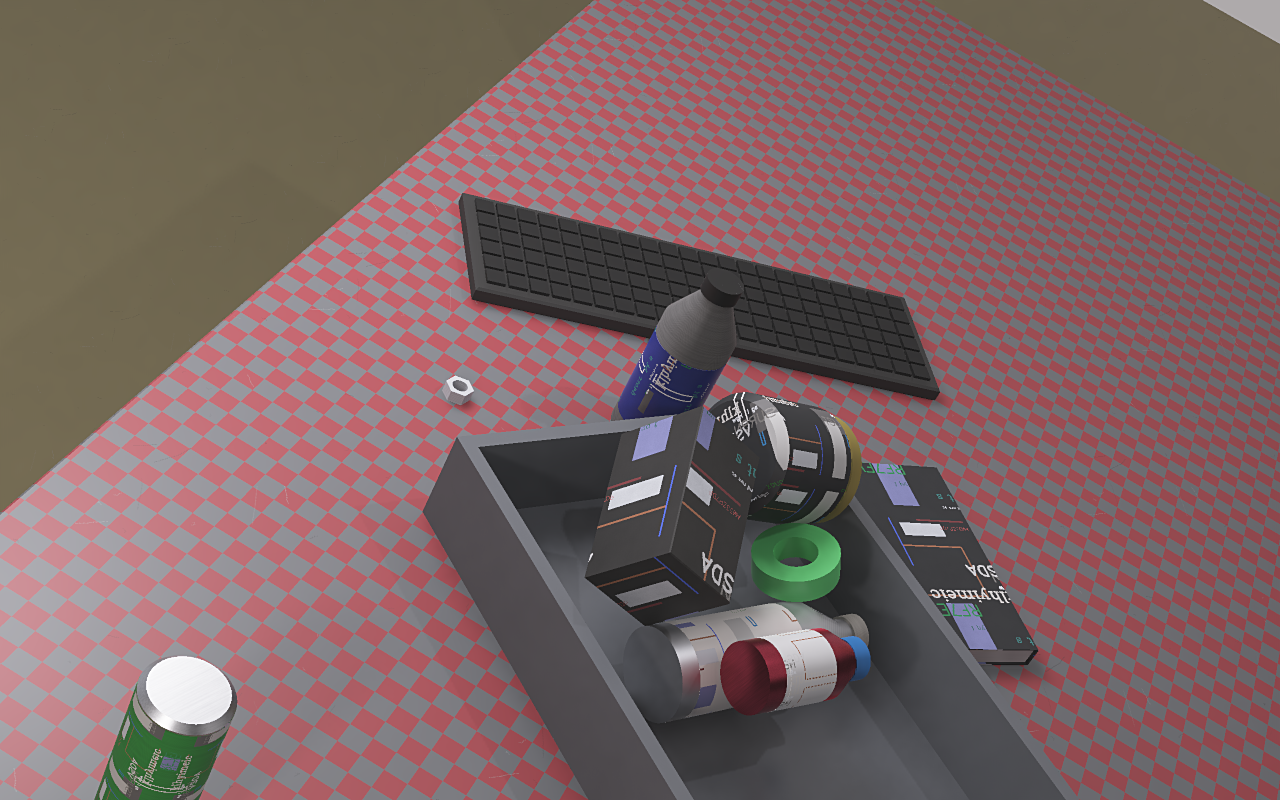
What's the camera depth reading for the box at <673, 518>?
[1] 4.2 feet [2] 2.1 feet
[1] 4.2 feet
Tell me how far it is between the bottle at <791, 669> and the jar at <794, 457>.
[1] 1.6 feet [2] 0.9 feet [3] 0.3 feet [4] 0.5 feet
[4] 0.5 feet
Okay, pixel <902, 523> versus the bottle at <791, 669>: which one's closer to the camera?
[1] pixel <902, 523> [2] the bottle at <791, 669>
[2] the bottle at <791, 669>
